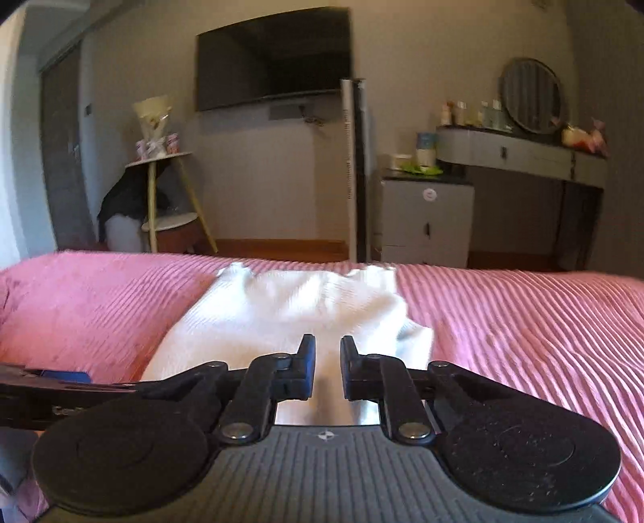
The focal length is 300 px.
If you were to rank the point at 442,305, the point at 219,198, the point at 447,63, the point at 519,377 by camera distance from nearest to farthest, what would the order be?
the point at 519,377
the point at 442,305
the point at 447,63
the point at 219,198

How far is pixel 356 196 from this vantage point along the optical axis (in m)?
1.385

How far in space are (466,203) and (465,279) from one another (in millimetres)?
902

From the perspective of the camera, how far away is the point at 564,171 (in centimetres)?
99.1

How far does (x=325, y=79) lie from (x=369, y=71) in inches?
8.98

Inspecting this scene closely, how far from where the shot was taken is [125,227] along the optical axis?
1.628 metres

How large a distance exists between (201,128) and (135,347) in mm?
1757

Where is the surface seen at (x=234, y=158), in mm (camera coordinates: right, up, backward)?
(-587, 707, -1671)

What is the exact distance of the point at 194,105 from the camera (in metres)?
1.537

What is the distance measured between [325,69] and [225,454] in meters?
1.667

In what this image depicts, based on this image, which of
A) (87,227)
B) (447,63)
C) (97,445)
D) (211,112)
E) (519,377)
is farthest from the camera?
(87,227)

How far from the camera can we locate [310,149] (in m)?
1.580

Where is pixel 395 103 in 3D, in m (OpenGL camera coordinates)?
(0.327, 0.870, -1.333)

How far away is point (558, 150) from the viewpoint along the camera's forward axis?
3.151 feet

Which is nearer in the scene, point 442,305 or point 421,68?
point 442,305

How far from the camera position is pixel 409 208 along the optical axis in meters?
1.212

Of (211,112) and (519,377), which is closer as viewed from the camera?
(519,377)

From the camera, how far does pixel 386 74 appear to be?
127.0 cm

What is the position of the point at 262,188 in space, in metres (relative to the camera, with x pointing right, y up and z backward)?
(-0.409, 0.521, -1.730)

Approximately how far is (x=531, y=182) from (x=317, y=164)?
123.4cm

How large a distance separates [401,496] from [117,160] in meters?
2.567

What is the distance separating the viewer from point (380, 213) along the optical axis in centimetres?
128.0
